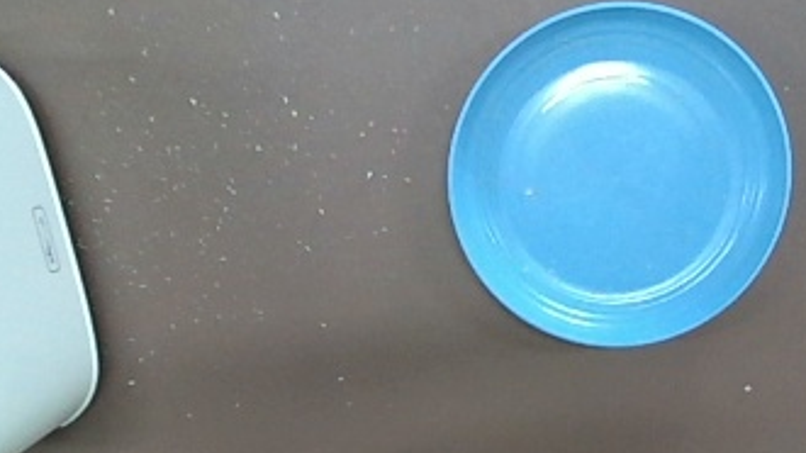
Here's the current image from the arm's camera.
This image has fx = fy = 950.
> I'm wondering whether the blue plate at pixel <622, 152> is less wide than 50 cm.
yes
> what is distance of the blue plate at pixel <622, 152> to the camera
The blue plate at pixel <622, 152> sits 21.8 in from the camera.
